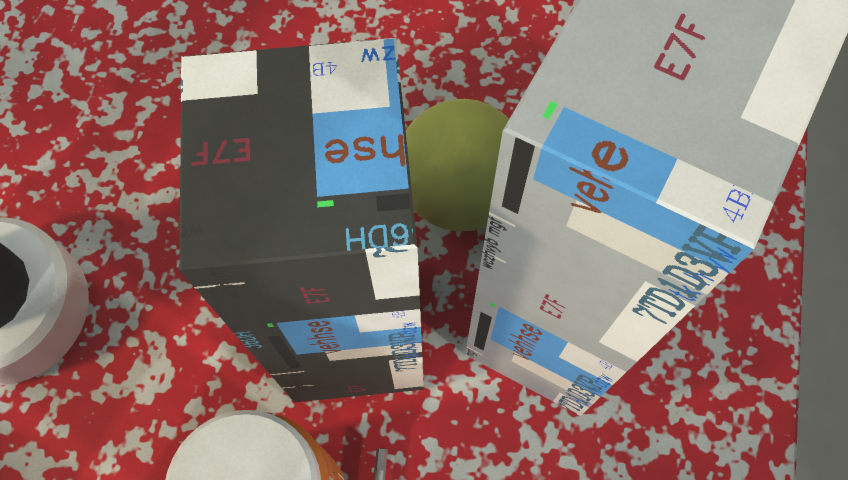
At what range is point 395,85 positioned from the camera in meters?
0.24

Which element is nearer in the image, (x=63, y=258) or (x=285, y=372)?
(x=285, y=372)

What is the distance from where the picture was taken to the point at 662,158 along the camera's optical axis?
196 millimetres

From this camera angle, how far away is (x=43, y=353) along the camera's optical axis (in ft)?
1.31

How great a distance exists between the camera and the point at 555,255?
249 mm

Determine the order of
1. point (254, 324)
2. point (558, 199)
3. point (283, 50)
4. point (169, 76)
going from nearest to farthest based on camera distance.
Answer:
point (558, 199) → point (283, 50) → point (254, 324) → point (169, 76)

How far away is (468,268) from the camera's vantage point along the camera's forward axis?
0.43 m

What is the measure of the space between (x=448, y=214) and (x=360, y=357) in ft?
0.31

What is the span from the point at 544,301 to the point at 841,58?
2.891ft

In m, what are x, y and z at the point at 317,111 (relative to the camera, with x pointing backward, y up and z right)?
(-0.239, 0.037, -0.031)

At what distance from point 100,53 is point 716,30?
0.39 m

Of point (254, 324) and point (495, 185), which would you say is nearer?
point (495, 185)

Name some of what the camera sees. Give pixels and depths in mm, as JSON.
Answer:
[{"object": "ball", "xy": [455, 162], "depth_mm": 387}]

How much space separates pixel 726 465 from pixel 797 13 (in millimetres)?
256

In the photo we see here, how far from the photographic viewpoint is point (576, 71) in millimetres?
204

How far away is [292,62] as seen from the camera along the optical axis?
0.24m

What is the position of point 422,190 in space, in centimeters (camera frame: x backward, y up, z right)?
(-39.7, 2.4, -0.1)

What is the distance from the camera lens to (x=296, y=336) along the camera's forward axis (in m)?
0.30
